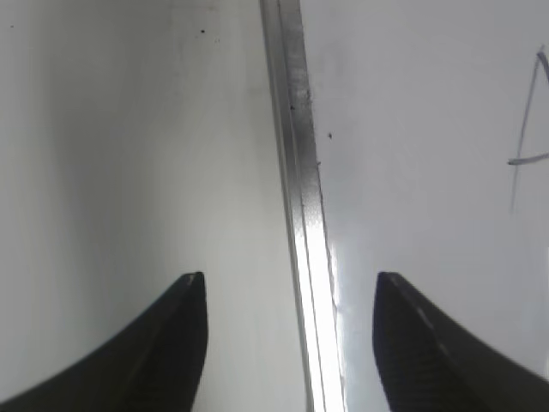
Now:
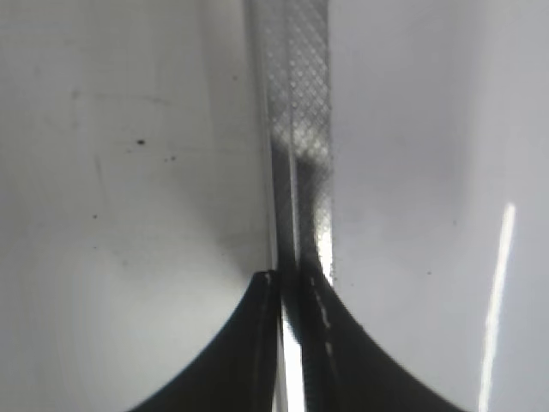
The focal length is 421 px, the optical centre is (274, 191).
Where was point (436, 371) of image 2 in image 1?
[391, 178]
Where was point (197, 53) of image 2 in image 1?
out of view
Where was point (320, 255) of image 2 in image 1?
[309, 83]
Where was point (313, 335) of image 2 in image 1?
on the gripper
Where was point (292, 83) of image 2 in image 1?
out of view
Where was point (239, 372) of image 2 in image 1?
on the gripper
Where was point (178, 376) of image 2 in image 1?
on the gripper
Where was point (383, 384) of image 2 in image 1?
on the gripper
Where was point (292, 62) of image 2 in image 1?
out of view
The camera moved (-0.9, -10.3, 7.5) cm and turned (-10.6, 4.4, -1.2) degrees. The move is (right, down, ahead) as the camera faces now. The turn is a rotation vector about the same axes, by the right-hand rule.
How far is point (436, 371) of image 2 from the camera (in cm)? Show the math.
In image 1: (391, 178)
Lens distortion: small
Without the rotation = (391, 178) rotated by (10.6, -4.4, 1.2) degrees = (360, 102)
Shift in y = 102 - 371 = -269 px
Pixels from centre = 102 - 191 = -89 px
Depth = (focal length * move down - pixels from centre * move ahead) / shift = (421 * (-10.3) - (-89) * 7.5) / (-269) = (-4336.3 - (-667.5)) / (-269) = -3668.8 / (-269) = 13.6 cm
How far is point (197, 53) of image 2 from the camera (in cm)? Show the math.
In image 1: out of view, so can't triangulate
Depth by eye ≈ 9.4 cm
